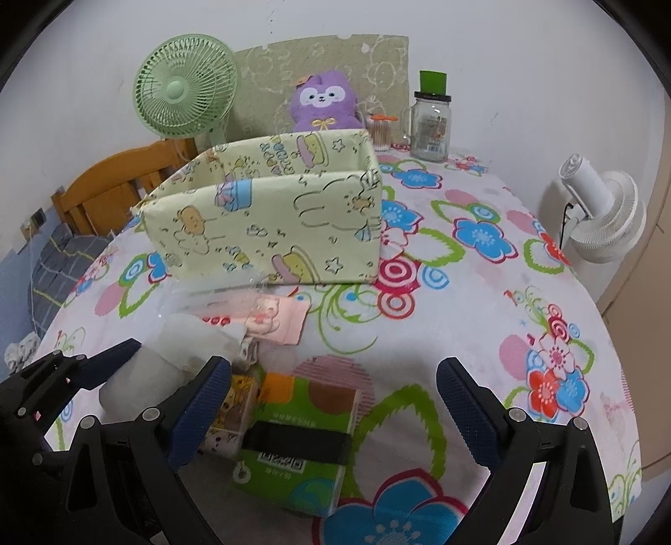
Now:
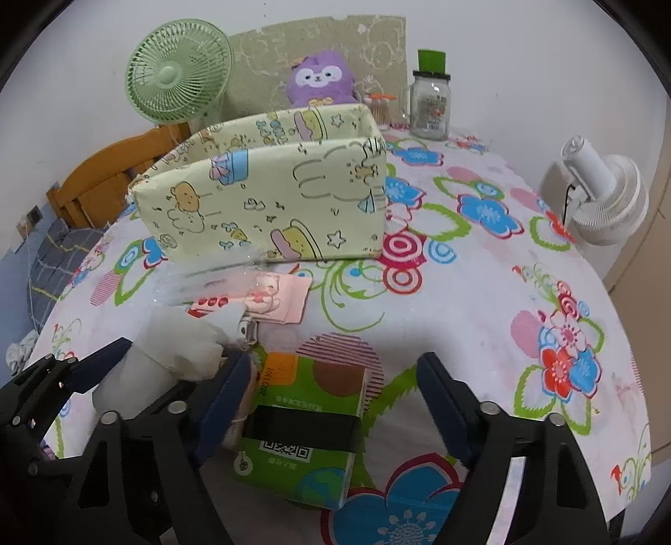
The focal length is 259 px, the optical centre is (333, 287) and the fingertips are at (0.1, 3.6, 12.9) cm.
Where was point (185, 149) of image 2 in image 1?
[191, 169]
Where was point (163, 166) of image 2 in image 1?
[170, 186]
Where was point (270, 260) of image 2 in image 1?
[271, 283]
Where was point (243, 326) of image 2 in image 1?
[244, 347]
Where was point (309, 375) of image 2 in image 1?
[305, 394]
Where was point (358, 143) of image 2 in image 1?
[355, 176]
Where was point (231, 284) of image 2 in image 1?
[233, 305]
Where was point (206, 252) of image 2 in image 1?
[209, 272]
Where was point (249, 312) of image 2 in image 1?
[250, 332]
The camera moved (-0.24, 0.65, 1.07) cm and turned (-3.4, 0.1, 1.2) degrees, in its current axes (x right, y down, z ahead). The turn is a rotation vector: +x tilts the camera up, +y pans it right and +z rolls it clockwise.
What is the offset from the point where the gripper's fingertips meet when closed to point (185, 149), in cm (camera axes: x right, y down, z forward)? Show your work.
In image 1: (191, 169)
Lens distortion: too large to triangulate
Depth: about 20.9 cm
Right of the camera: about -15.4 cm
Down from the camera: about -14.3 cm
Offset = (right, down, depth) - fingertips = (-15.4, -14.3, 20.9) - (0.1, 3.6, 12.9) = (-15.5, -17.9, 8.0) cm
Between the fingers? no
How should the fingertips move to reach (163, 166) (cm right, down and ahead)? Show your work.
In image 1: (170, 186)
Lens distortion: too large to triangulate
Depth: about 18.0 cm
Right of the camera: about -15.6 cm
Down from the camera: about -11.1 cm
Offset = (right, down, depth) - fingertips = (-15.6, -11.1, 18.0) - (0.1, 3.6, 12.9) = (-15.7, -14.7, 5.1) cm
Between the fingers? no
